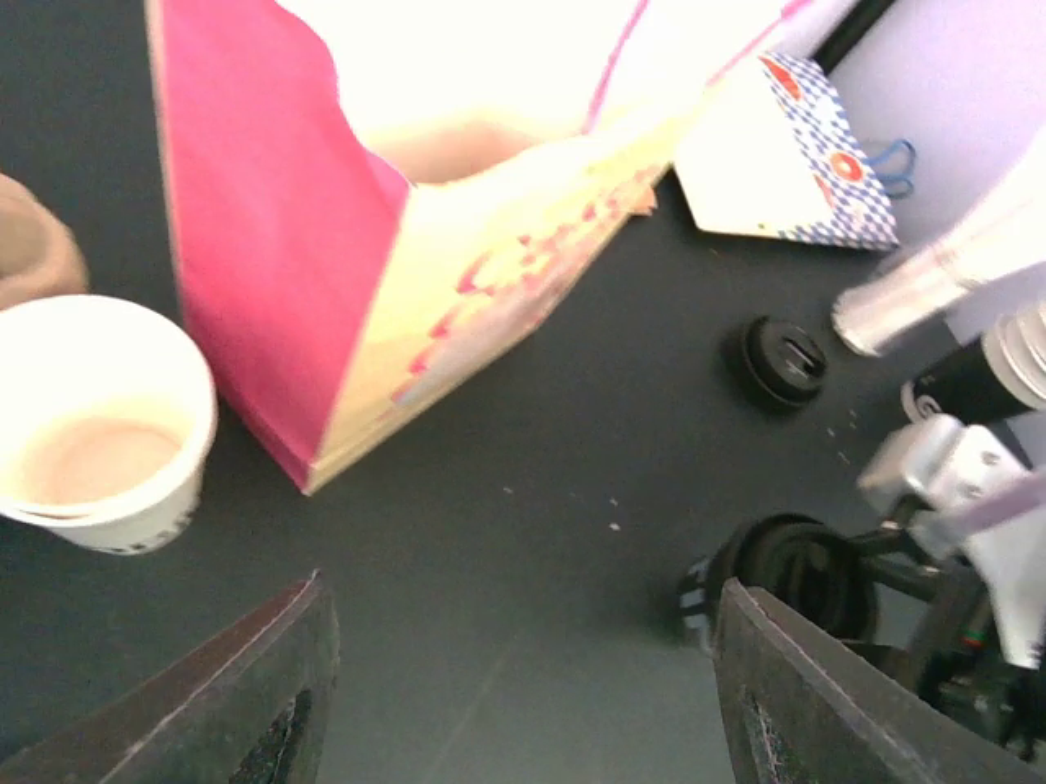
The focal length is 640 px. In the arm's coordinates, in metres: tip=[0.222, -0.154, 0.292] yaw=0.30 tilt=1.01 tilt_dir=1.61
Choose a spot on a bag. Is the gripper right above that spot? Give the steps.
Bag: pixel (353, 278)
Spot straight below the gripper: (321, 710)
Offset right in the picture ≈ -0.030 m (measured in the arm's xy plane; from this camera angle, the point appears right of the landing spot)
Offset up in the picture ≈ 0.108 m
Picture right, in the arm's axes = (cos(yaw), sin(yaw)) = (cos(0.30), sin(0.30)) = (0.955, 0.296)
Picture up, in the arm's axes = (-sin(yaw), cos(yaw)) = (-0.296, 0.955)
Move = offset right × picture right + offset up × picture up = -0.030 × (0.955, 0.296) + 0.108 × (-0.296, 0.955) = (-0.061, 0.094) m
Goal = tip + move = (0.222, -0.154) + (-0.061, 0.094) = (0.161, -0.060) m
Length of the move = √((-0.061)² + 0.094²) = 0.112 m
Lined up (within 0.02 m)? 0.112 ≥ 0.02, so no
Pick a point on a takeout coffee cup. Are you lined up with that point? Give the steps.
Takeout coffee cup: pixel (107, 391)
Spot straight below the gripper: (321, 710)
Offset right in the picture ≈ -0.125 m
Offset up in the picture ≈ 0.128 m
Picture right, in the arm's axes = (cos(yaw), sin(yaw)) = (cos(0.30), sin(0.30)) = (0.955, 0.296)
Picture up, in the arm's axes = (-sin(yaw), cos(yaw)) = (-0.296, 0.955)
Move = offset right × picture right + offset up × picture up = -0.125 × (0.955, 0.296) + 0.128 × (-0.296, 0.955) = (-0.157, 0.085) m
Goal = tip + move = (0.222, -0.154) + (-0.157, 0.085) = (0.065, -0.069) m
Length of the move = √((-0.157)² + 0.085²) = 0.179 m
Lined up (within 0.02 m)? 0.179 ≥ 0.02, so no
